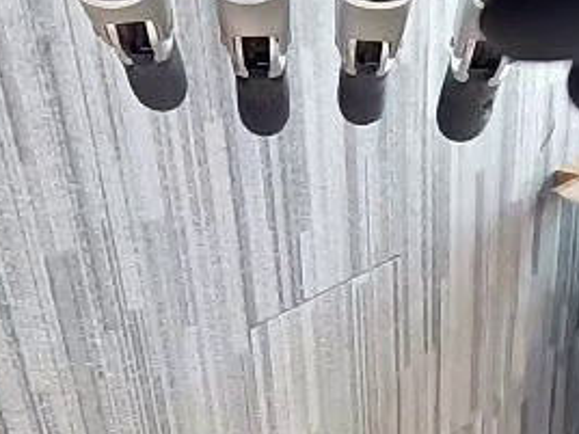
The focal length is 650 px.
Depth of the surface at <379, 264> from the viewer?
About 38.3 inches.

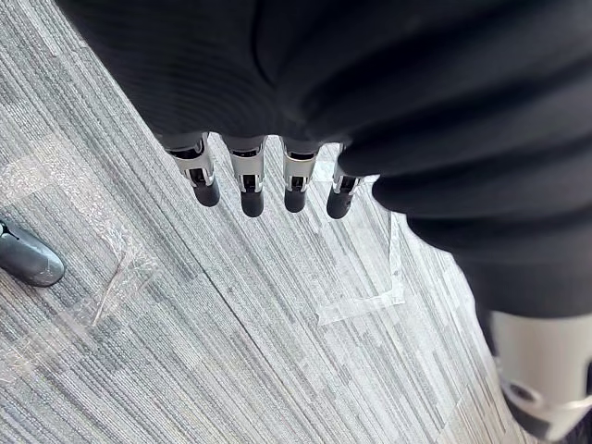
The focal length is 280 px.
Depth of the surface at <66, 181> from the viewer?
About 19.5 inches.

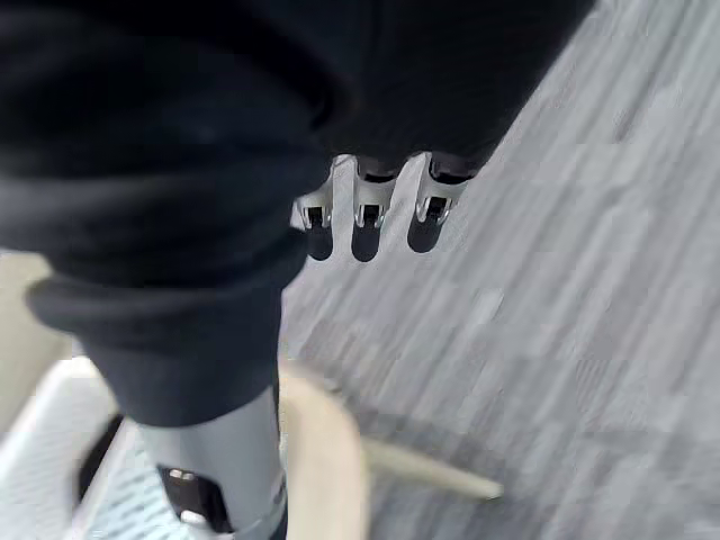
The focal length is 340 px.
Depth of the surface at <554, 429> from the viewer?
About 20.6 inches.

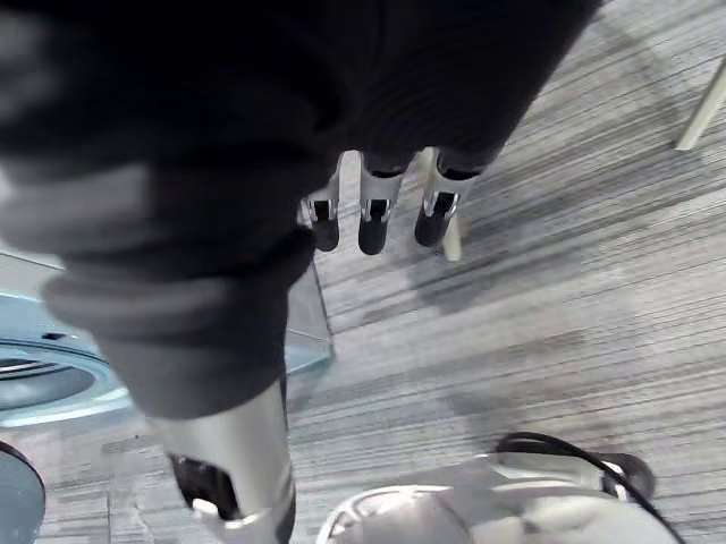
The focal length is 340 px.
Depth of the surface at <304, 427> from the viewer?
About 24.1 inches.

